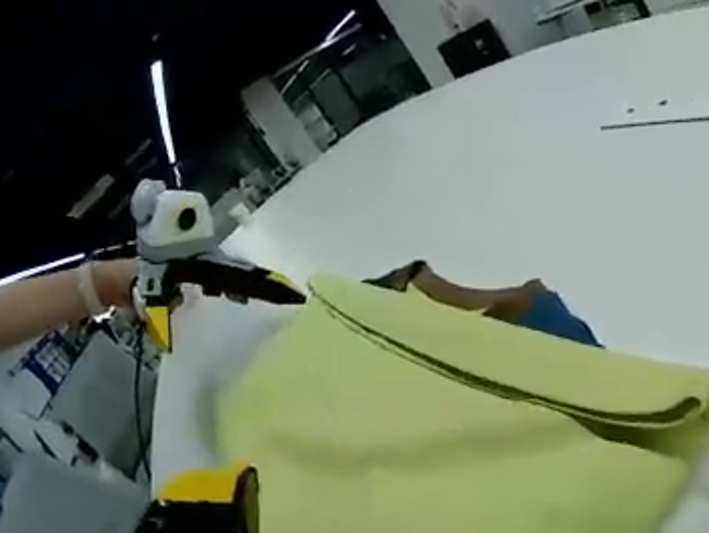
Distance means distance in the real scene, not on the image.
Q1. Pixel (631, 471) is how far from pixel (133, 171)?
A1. Roughly 624.3 centimeters

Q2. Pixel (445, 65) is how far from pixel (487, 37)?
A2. Roughly 49.6 centimeters

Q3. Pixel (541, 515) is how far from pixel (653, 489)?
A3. Roughly 4.0 centimeters

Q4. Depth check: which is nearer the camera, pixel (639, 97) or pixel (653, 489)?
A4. Pixel (653, 489)

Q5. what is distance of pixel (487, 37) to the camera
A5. Roughly 225.8 centimeters

